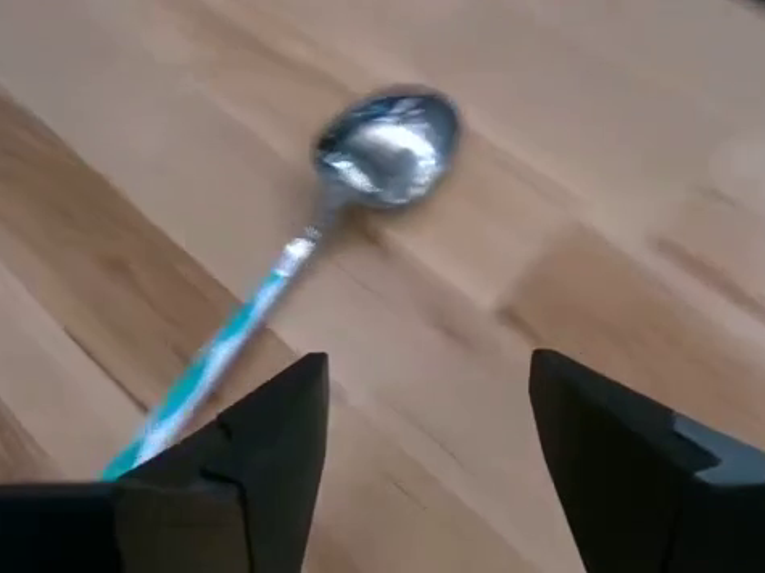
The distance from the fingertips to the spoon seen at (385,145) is 80 millimeters.
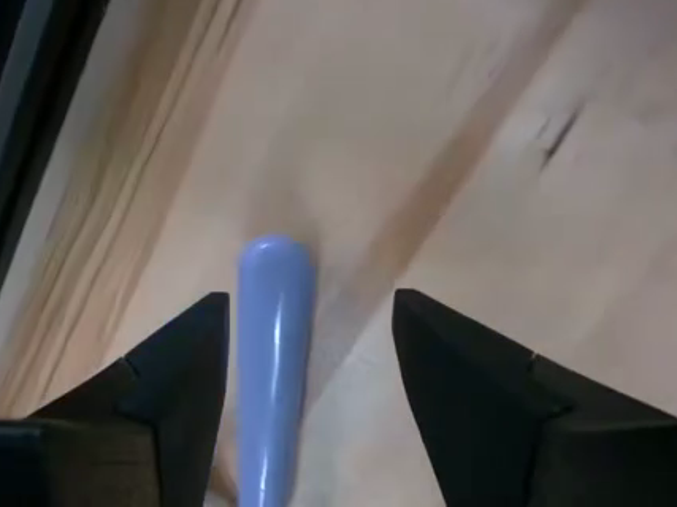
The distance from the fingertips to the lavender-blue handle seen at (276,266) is 15 millimeters.
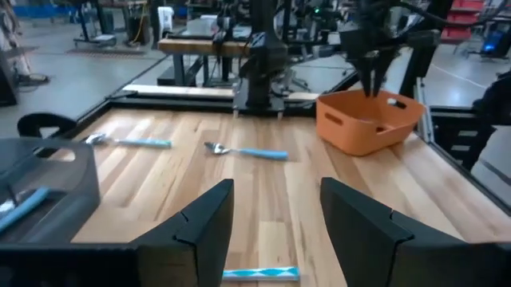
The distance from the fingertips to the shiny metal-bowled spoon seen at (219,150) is 387 millimeters.
